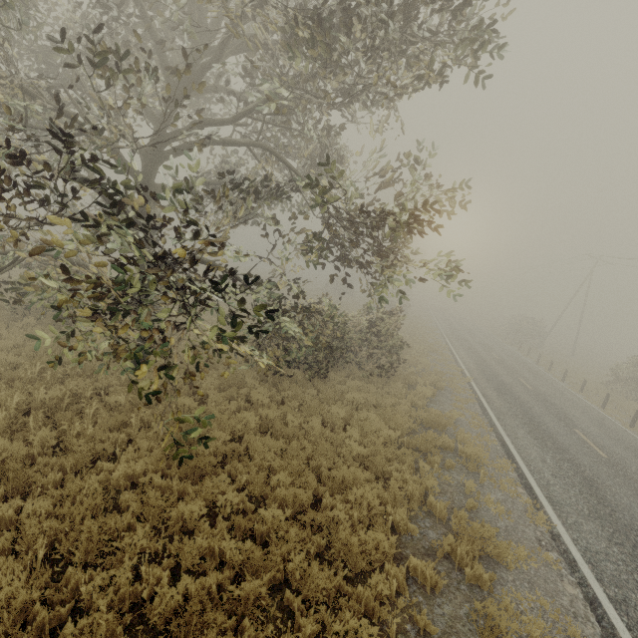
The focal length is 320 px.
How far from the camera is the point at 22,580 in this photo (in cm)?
394

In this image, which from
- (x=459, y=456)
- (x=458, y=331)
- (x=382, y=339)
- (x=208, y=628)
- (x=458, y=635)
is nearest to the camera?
(x=208, y=628)

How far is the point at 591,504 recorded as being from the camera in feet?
28.2

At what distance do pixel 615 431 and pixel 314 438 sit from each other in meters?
15.5

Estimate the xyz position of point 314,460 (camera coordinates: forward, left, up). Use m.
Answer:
(8.21, 0.12, -3.63)

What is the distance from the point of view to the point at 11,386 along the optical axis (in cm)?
823

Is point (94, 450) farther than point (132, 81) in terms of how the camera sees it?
No

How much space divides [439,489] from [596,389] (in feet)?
79.7

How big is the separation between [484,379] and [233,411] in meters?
15.4

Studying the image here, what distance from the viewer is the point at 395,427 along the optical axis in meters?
10.4

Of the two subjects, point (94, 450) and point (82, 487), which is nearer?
point (82, 487)

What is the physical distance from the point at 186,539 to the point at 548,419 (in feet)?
51.0

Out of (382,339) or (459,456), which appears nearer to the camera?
(459,456)

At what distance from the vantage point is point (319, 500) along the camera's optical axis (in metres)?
7.11

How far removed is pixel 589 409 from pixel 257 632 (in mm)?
20836

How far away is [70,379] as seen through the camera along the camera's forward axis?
320 inches

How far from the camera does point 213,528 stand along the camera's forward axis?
559 centimetres

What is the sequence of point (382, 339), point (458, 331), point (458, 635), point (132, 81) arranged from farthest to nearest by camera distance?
point (458, 331) → point (382, 339) → point (132, 81) → point (458, 635)

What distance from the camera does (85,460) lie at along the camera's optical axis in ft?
21.6

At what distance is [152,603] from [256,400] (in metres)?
5.64

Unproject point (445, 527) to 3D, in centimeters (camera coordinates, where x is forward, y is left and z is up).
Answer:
(691, -273, -452)

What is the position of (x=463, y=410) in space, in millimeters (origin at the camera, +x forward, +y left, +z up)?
(13711, -6191, -3920)

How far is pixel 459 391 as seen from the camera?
16.0 m
